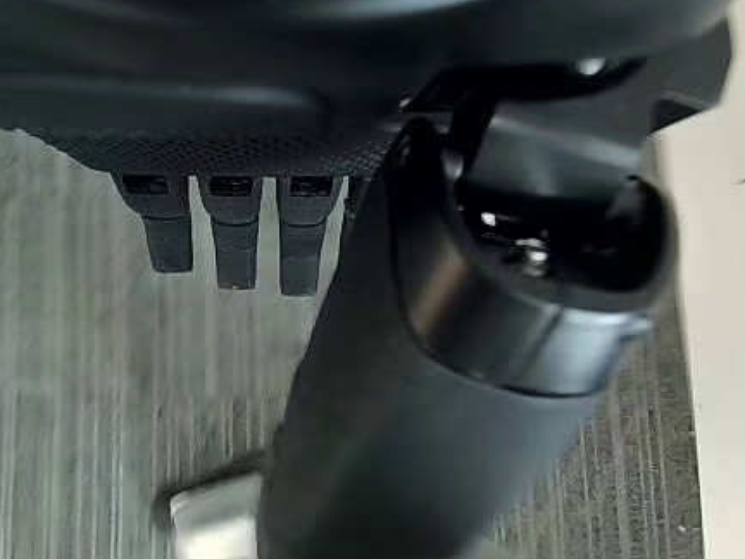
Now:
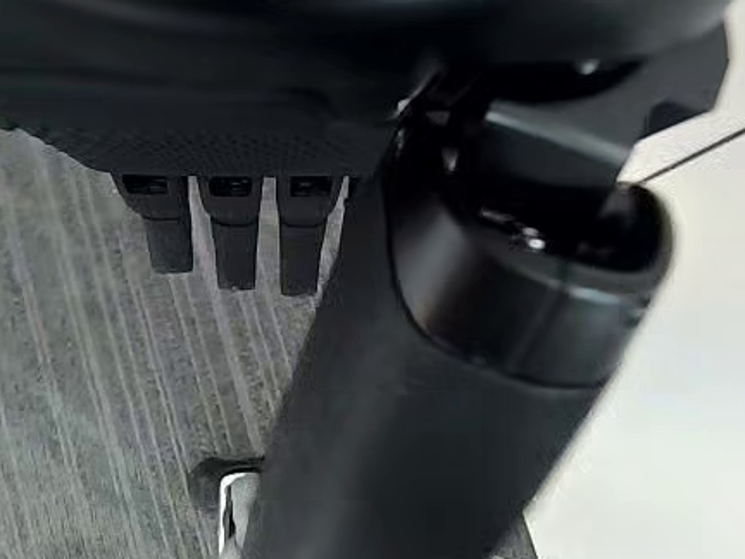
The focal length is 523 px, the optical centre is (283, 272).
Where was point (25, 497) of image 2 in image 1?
[225, 311]
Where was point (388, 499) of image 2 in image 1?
on the gripper
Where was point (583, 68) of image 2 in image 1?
on the gripper
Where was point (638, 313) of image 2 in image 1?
on the gripper
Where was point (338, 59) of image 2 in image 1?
on the gripper
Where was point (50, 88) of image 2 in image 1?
on the gripper
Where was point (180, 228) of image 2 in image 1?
on the gripper
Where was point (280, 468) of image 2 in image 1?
on the gripper
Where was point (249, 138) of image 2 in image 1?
on the gripper
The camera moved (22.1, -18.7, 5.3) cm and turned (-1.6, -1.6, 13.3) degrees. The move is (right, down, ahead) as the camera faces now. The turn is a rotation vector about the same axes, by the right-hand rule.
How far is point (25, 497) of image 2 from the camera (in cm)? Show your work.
Match in image 1: (225, 311)
Lens distortion: small
Corrected for the turn = (225, 311) rotated by (1.6, 1.6, -13.3) degrees = (249, 307)
Shift in x = 249 - 25 = 224 px
Pixels from centre = 249 - 283 = -34 px
Depth = (focal length × move right - pixels from centre × move ahead) / shift = (523 × 22.1 - (-34) × 5.3) / 224 = (11558.3 - (-180.2)) / 224 = 11738.5 / 224 = 52.4 cm
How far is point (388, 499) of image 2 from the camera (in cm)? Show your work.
Match in image 1: it moves with the camera, so can't triangulate
Depth by eye ≈ 7.8 cm
